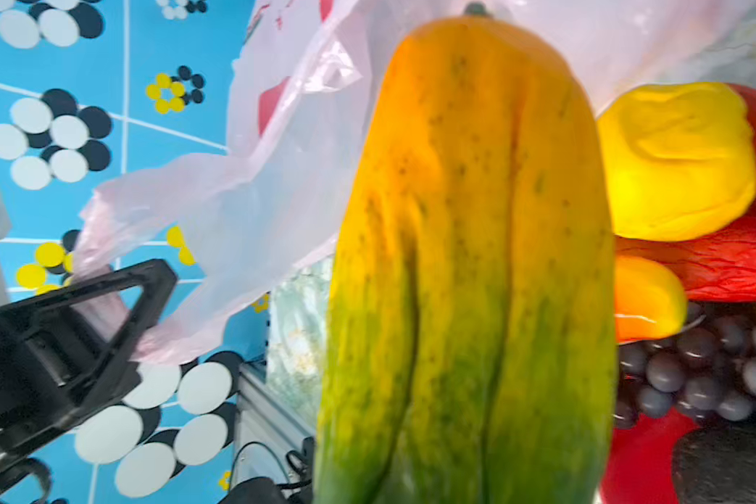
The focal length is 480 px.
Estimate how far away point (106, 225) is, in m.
0.264
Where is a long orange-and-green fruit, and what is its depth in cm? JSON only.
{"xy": [467, 407], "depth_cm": 6.3}
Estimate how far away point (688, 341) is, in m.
0.239
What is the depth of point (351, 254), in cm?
6.8
